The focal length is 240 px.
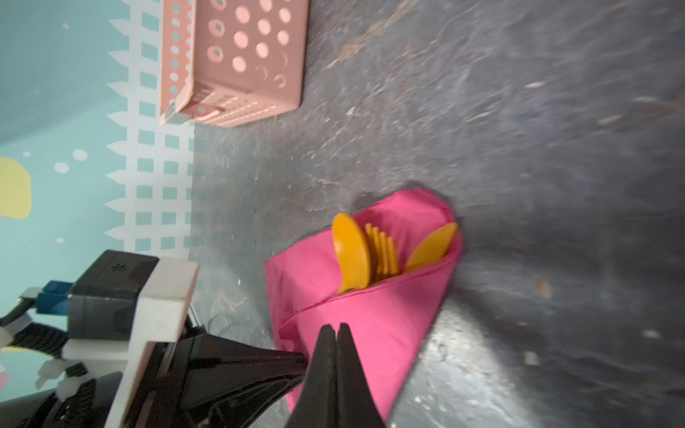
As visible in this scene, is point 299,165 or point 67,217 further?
point 67,217

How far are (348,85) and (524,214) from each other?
12.3cm

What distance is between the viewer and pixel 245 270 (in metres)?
0.296

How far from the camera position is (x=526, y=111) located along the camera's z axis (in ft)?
0.293

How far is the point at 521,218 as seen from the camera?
0.295ft

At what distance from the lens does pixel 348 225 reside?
0.134 metres

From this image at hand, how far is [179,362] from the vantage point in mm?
158

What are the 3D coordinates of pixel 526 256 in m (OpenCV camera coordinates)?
(0.070, 0.018, 0.088)

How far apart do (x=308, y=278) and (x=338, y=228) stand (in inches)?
2.34

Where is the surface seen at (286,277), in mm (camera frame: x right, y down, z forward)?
(-44, 59, 210)

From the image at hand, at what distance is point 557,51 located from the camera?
0.083 m

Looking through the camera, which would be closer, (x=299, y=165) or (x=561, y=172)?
(x=561, y=172)

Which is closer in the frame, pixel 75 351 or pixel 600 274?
pixel 600 274

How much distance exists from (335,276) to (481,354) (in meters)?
0.088

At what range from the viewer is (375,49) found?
0.476 feet

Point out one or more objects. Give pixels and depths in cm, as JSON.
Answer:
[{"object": "fork", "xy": [384, 251], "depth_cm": 12.3}, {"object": "salmon-pink perforated basket", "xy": [237, 55], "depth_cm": 16.2}, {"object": "orange spoon", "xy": [350, 251], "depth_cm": 13.6}, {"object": "napkin", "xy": [389, 315], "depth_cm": 11.8}]

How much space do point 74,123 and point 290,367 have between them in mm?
650

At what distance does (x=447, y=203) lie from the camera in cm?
11.0
